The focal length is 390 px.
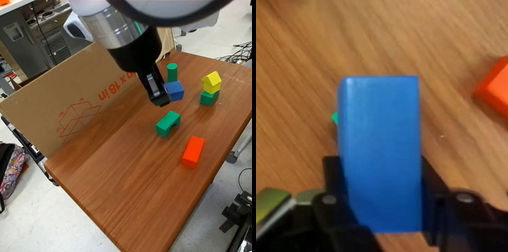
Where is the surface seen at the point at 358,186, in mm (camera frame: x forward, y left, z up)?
(154, 10, -24)

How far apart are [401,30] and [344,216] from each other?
188 mm

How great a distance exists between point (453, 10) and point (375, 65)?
0.204 feet

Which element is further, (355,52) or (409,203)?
(355,52)

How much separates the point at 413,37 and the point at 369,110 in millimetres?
132

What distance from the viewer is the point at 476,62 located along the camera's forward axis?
0.276m

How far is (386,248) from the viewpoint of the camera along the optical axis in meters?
0.275

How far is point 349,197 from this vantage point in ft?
0.503

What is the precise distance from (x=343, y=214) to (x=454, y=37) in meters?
0.191

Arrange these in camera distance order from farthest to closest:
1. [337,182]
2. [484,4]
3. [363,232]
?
[484,4] > [337,182] > [363,232]

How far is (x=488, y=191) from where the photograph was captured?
10.89 inches

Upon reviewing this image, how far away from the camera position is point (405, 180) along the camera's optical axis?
0.157m

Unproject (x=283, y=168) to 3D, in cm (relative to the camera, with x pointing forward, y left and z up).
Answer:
(27.5, 7.2, -3.1)

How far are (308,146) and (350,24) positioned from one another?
92mm

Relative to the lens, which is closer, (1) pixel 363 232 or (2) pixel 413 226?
(1) pixel 363 232

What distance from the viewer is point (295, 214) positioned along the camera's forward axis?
0.410 ft

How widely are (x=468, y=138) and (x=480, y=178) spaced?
0.093 ft

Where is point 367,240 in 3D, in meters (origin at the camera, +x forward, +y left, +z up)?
(0.096, 0.004, -0.028)

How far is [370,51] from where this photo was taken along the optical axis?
0.905 ft

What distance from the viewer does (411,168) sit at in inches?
6.23

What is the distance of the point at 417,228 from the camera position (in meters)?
0.156

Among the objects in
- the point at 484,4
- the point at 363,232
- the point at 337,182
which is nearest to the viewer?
the point at 363,232

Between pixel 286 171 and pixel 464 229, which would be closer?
pixel 464 229
